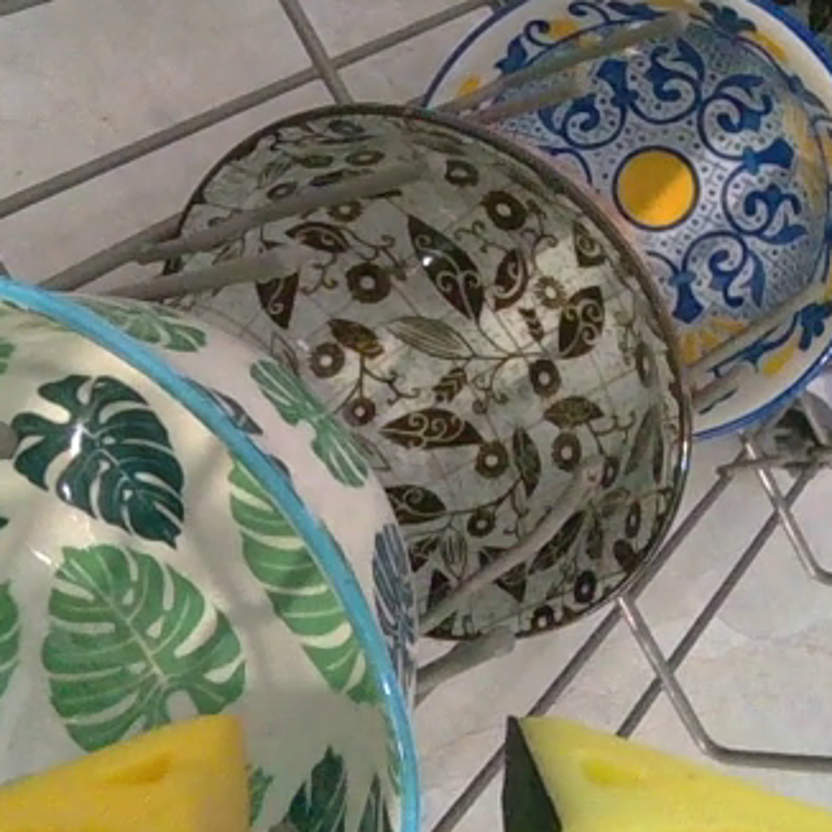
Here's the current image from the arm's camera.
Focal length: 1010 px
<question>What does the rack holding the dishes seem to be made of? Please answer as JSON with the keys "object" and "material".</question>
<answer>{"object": "rack", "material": "metal wire"}</answer>
<question>Is the brown flower bowl at pixel (453, 363) on the gripper's right or left side?</question>
<answer>Right</answer>
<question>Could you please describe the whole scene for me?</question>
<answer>Three patterned bowls stand on their sides in a metal wire rack over a pale surface. The nearest has green leaves and a light blue rim, the middle one has a dark brown floral pattern, and the one at the back is decorated in blue, white and yellow. Two yellow gripper fingers reach in from the bottom edge.</answer>
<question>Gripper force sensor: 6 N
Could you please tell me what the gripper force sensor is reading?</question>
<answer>6 N</answer>
<question>For alignment with the green leaf bowl at pixel (44, 514), is a left correction of the hand required?</question>
<answer>Yes</answer>
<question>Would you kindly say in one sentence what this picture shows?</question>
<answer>It shows decorated bowls propped up in a wire dish rack, seen from just behind a yellow gripper.</answer>
